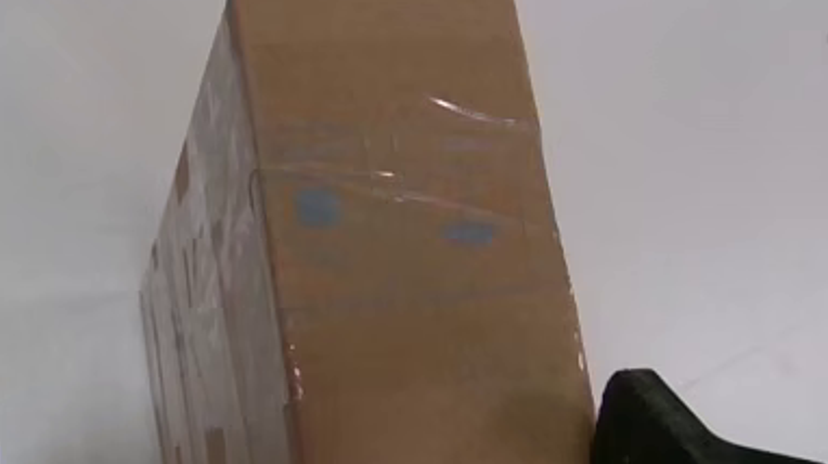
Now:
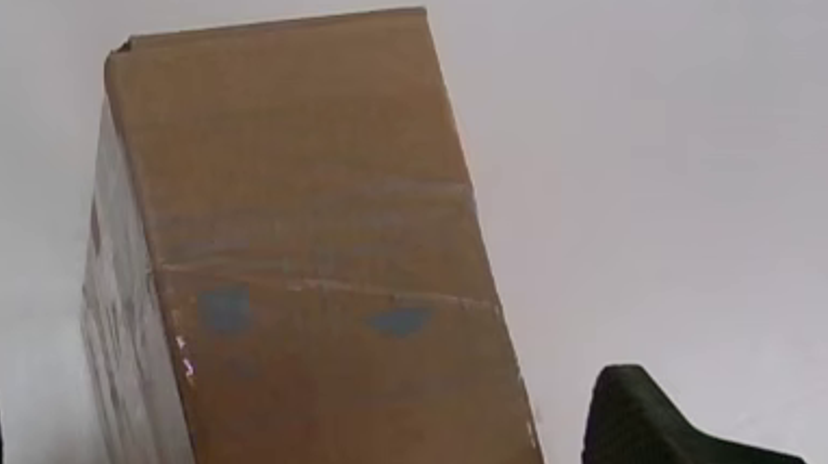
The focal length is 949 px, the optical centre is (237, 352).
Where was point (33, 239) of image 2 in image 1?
[73, 238]
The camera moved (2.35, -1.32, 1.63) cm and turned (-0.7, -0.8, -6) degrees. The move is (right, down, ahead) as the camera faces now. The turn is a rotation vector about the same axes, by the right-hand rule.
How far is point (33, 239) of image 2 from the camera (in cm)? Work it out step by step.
Match in image 1: (73, 238)
Lens distortion: small
Without the rotation = (73, 238) rotated by (0.7, 0.8, 6) degrees = (100, 211)
Disparity in x = 100 − 33 = 67 px
Pixels from centre = 100 − 237 = -137 px
Depth = (focal length × move right − pixels from centre × move ahead) / disparity = (949 × 2.35 − (-137) × 1.63) / 67 = (2230.15 − (-223.31)) / 67 = 2453.46 / 67 = 36.6 cm
